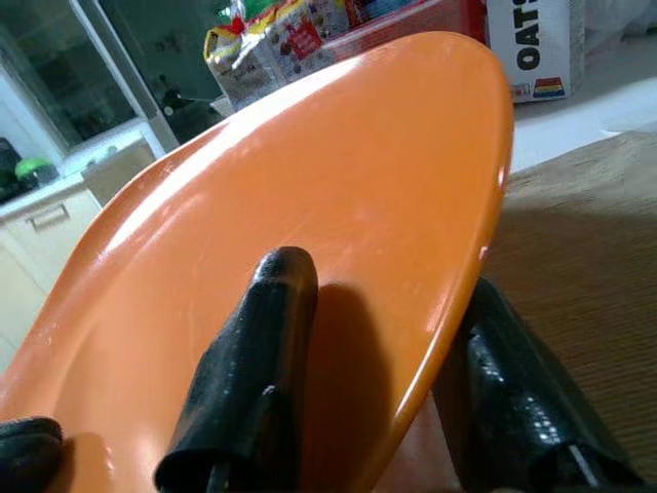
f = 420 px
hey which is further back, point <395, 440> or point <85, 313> point <85, 313>
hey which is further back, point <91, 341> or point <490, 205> point <91, 341>
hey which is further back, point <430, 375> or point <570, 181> point <570, 181>
